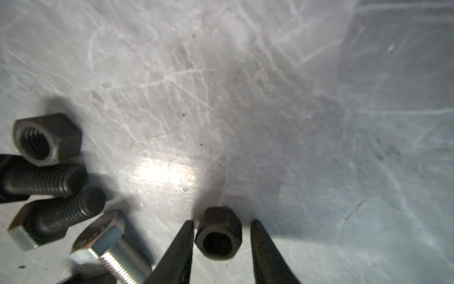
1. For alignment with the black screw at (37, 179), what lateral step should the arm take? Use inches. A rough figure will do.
4 inches left
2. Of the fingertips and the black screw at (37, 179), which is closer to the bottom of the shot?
the fingertips
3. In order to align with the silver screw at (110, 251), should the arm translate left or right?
left
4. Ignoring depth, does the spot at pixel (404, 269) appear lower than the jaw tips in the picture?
yes
